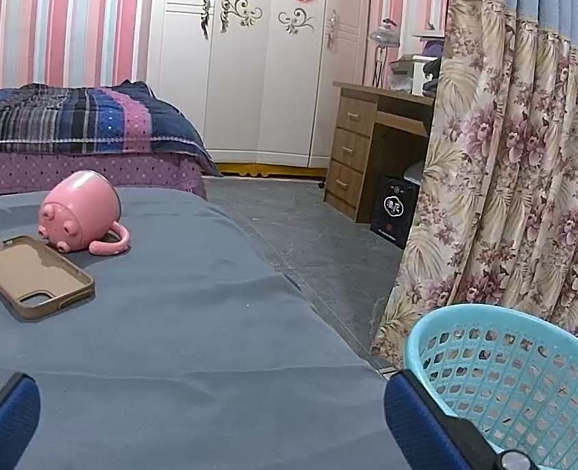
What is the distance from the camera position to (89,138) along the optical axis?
1.158 metres

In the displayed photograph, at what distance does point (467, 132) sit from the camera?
83.3 centimetres

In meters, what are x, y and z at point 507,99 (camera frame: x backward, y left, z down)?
(-0.844, -0.513, -0.305)

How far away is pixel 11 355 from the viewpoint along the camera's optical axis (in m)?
0.241

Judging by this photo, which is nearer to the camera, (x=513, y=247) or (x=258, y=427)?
(x=258, y=427)

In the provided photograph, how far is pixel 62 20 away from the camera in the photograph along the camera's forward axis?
250.3cm

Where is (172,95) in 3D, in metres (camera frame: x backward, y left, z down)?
(-2.516, 0.715, -0.894)

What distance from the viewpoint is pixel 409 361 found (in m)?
0.314

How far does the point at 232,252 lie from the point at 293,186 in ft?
7.805

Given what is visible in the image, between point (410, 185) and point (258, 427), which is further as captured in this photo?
point (410, 185)

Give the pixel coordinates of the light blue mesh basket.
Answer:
(524, 390)

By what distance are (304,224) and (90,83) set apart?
198.6 centimetres

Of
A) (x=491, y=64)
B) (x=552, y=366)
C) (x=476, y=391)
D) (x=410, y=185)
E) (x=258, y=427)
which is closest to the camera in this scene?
(x=258, y=427)

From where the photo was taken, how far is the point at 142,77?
2652mm

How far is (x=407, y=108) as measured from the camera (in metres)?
2.014

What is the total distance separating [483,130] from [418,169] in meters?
1.450

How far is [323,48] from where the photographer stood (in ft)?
9.243

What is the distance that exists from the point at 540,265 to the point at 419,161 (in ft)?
4.141
